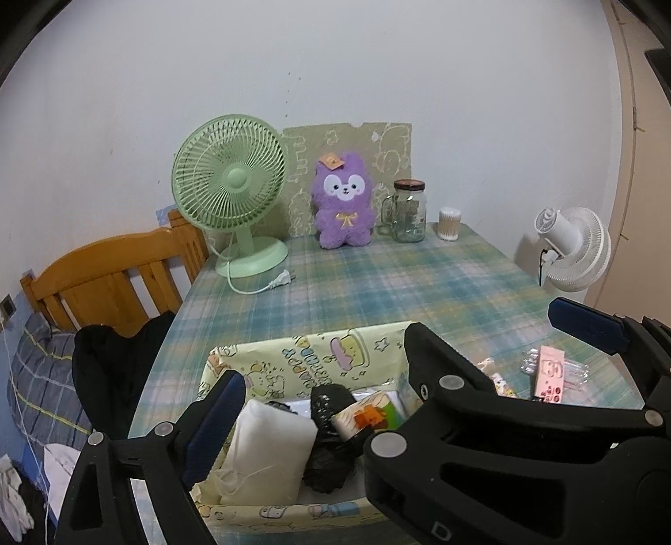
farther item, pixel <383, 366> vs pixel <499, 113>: pixel <499, 113>
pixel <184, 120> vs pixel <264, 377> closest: pixel <264, 377>
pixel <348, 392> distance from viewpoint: 247 mm
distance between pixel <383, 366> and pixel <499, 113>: 775 mm
